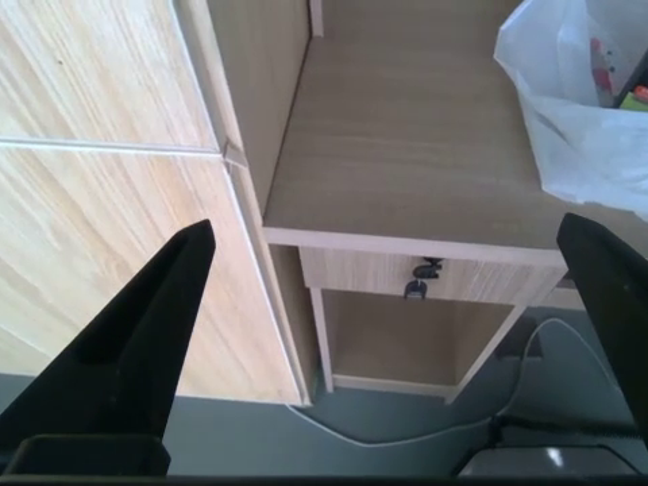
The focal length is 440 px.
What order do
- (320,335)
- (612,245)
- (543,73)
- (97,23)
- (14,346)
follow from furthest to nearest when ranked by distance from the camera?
(14,346), (320,335), (543,73), (97,23), (612,245)

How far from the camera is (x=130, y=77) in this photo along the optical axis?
0.945 feet

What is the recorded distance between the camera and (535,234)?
16.31 inches

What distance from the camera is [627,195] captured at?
0.38 meters

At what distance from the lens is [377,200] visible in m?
0.44

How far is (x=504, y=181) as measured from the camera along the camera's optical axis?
452 mm

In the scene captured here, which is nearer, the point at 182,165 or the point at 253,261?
the point at 182,165

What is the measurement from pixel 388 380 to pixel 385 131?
582 millimetres

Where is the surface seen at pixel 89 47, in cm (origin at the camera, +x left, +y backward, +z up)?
(13.8, -27.4, 11.5)

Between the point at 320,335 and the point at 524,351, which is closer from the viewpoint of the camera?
the point at 320,335

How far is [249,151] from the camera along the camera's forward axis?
370 millimetres

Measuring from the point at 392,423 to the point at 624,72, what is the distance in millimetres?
775

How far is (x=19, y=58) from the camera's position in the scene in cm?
28.7

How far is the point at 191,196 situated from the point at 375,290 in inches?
9.67

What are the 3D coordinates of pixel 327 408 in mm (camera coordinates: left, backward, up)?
(-8, -1000, -368)

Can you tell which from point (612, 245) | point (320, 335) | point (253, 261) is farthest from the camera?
point (320, 335)

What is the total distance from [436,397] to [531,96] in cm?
74.7

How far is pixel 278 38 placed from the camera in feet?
1.44

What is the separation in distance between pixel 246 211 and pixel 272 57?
0.14 m

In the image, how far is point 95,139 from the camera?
0.34 m

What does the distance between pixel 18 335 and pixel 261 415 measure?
0.49m

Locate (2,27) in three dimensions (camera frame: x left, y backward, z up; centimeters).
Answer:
(18.6, -27.1, 12.4)

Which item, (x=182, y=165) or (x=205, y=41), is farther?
(x=182, y=165)
